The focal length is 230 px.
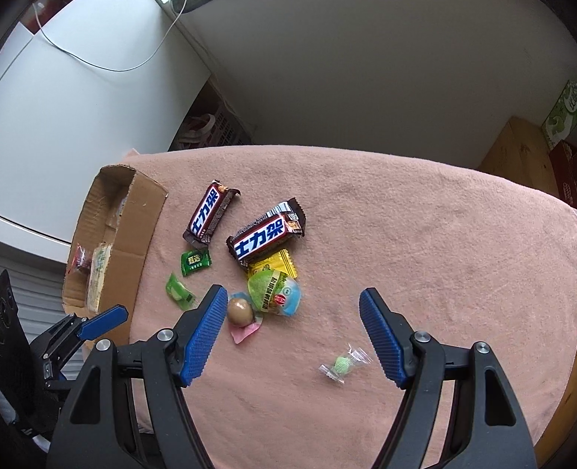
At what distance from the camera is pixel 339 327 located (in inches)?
7.11

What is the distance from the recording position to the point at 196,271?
23.7 cm

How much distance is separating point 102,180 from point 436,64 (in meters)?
0.779

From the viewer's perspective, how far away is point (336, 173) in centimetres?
21.6

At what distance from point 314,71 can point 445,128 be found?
0.466 m

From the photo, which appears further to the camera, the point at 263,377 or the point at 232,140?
the point at 232,140

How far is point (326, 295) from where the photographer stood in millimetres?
191

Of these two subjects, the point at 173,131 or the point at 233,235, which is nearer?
the point at 233,235

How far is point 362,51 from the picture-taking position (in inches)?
16.33

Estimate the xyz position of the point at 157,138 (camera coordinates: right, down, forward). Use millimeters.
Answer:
(-341, -245, 486)

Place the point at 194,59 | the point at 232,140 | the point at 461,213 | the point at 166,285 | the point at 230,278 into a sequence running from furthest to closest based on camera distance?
the point at 232,140 → the point at 194,59 → the point at 166,285 → the point at 230,278 → the point at 461,213

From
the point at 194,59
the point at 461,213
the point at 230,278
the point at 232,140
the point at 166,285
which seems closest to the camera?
the point at 461,213

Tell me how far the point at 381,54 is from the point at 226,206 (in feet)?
1.772

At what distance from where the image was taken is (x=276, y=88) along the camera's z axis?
626 mm

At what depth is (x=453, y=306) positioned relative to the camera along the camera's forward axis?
6.02 inches

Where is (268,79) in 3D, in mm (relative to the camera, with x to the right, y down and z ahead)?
(-63, -479, 591)

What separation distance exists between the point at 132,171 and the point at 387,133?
78.0 centimetres

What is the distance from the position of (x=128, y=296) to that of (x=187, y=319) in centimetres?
23.6

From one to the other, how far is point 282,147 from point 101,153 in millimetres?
412

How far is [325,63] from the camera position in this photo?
1.600 ft

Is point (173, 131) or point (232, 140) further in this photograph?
point (232, 140)

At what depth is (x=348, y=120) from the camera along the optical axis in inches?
27.92

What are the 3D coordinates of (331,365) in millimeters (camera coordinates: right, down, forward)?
(37, 113, 173)
